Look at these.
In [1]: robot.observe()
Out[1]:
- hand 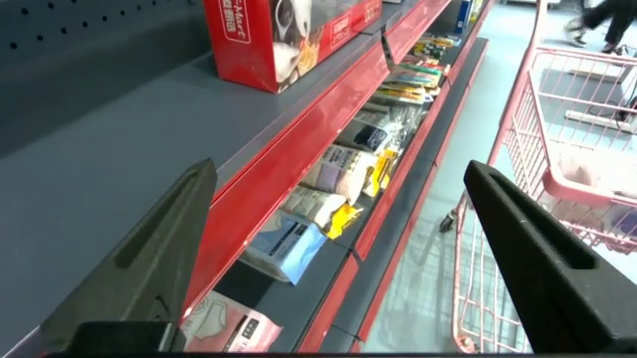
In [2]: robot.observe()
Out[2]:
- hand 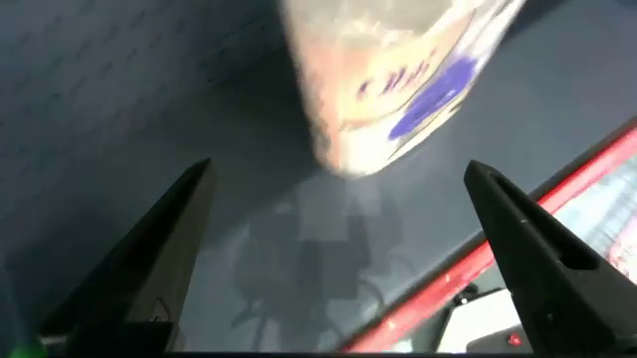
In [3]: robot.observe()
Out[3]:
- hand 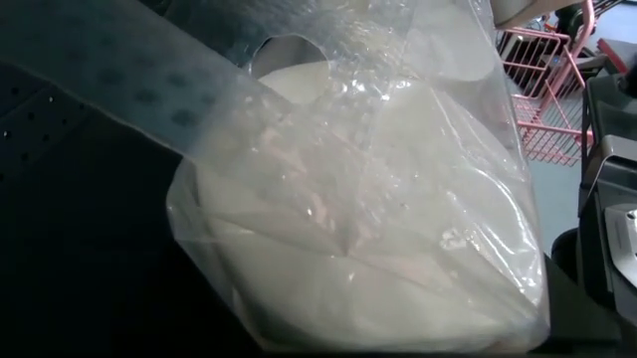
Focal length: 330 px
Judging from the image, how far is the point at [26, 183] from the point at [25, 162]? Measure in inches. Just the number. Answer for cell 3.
0.8
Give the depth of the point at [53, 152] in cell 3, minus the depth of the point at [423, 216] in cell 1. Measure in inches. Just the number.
-42.4
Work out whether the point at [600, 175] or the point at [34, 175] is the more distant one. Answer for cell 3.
point at [600, 175]
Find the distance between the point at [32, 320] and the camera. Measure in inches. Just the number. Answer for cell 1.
5.8
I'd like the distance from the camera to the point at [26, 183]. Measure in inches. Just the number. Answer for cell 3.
11.3
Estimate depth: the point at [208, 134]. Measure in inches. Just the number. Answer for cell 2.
14.3
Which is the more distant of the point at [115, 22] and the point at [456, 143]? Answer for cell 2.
point at [456, 143]
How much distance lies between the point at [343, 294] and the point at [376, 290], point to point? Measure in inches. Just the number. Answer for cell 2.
1.1
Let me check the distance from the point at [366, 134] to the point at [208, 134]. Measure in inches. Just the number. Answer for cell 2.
8.0
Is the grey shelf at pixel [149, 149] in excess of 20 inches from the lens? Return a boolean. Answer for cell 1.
False
